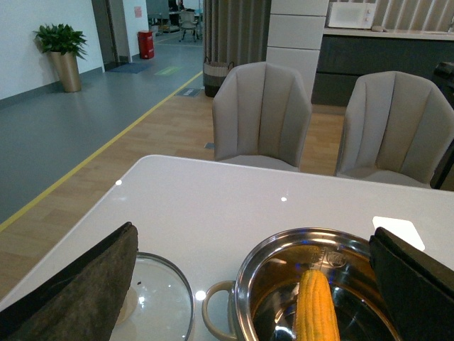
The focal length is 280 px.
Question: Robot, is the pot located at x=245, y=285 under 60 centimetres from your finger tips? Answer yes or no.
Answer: yes

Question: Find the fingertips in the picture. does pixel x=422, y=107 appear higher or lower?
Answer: higher

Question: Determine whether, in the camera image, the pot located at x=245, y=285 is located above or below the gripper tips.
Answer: below

